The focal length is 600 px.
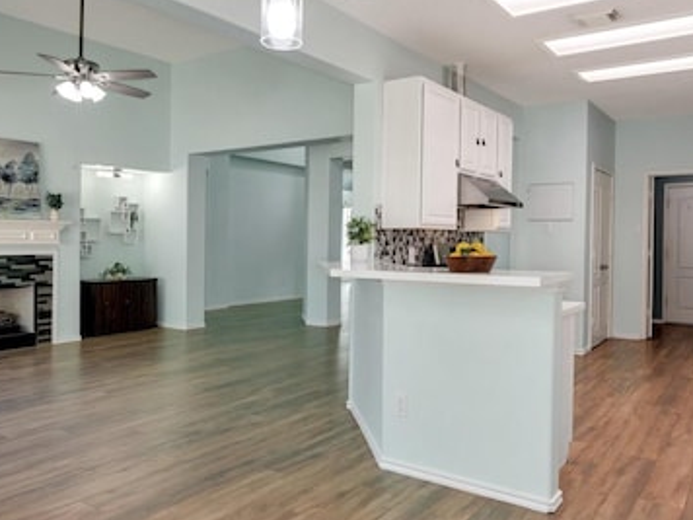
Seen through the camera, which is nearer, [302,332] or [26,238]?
[26,238]

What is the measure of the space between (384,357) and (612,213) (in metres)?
5.46

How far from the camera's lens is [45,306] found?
709 cm

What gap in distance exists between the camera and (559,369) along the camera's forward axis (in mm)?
2954

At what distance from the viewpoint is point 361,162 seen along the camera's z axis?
4.56 m

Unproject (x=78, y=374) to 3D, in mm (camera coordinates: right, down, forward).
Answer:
(-2392, 1029, 5578)

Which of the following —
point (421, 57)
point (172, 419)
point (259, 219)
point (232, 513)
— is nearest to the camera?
point (232, 513)

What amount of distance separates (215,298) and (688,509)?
27.9 ft

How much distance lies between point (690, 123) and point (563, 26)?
3865mm

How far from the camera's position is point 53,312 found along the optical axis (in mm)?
7160

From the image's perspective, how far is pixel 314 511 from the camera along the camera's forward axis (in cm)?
286

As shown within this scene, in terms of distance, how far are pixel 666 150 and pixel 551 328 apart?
5.77m

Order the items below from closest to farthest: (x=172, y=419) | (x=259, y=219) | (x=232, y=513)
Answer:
(x=232, y=513)
(x=172, y=419)
(x=259, y=219)

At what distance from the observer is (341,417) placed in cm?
429

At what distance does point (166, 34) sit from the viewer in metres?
6.77

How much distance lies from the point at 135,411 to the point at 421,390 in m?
2.29

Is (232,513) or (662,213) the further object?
(662,213)

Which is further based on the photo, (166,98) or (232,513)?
(166,98)

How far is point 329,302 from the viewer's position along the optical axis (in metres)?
8.74

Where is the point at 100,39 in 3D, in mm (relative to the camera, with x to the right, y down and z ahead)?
(-2839, -2552, 7117)

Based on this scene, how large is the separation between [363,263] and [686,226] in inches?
267

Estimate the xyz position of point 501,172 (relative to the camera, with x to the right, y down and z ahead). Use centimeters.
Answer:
(141, -79, 540)

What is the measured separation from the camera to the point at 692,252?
874 centimetres
